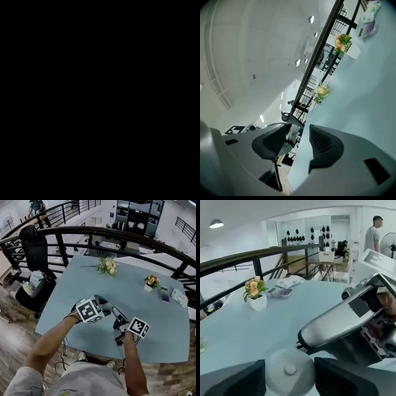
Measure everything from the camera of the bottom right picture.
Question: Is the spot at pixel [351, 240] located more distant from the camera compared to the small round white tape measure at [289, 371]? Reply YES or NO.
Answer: YES

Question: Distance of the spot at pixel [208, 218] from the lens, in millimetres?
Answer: 3199 millimetres

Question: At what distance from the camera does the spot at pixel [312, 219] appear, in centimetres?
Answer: 421.8 centimetres

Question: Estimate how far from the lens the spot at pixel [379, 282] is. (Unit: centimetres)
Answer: 12.8 centimetres

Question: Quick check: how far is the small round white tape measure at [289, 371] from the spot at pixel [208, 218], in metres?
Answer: 5.926 metres

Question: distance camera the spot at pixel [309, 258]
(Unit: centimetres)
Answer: 215.5 centimetres

